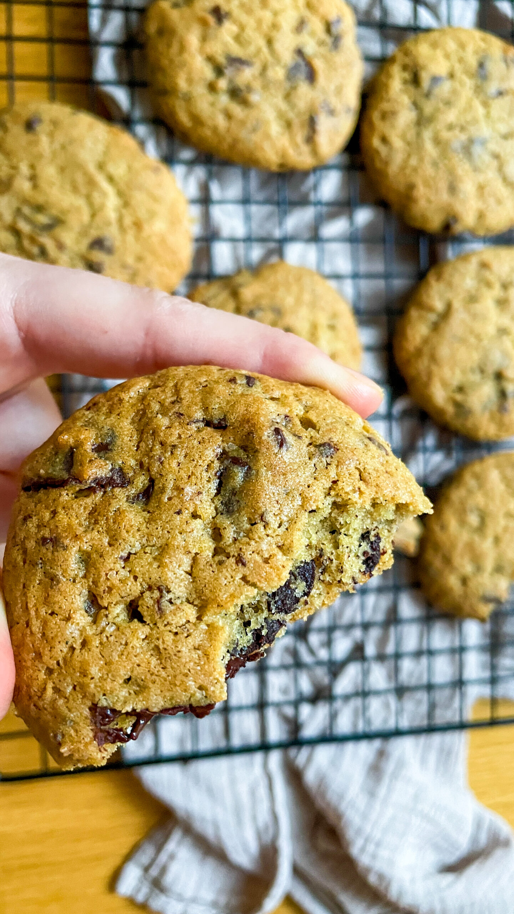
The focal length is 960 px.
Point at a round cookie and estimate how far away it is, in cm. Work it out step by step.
Position in the image: (183, 546)
Opposite edges: (15, 696), (351, 410)
Apparent span = sqrt((351 - 15)^2 + (696 - 410)^2) = 441 px
True span: about 8.2 cm
Depth = focal length * true span / apparent span = 960 * 8.2 / 441 = 17.9 cm
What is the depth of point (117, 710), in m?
0.18
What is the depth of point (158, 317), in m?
0.22
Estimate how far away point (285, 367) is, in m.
0.21
